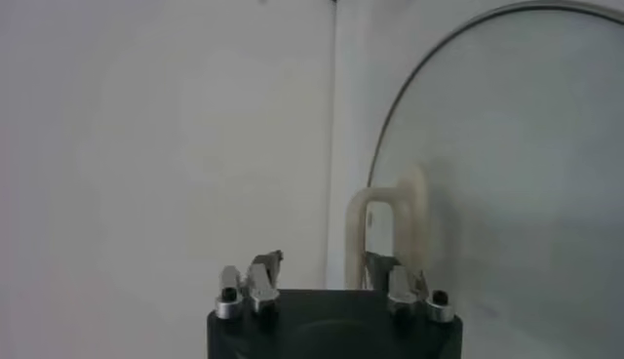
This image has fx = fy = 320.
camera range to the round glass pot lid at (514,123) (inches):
6.2
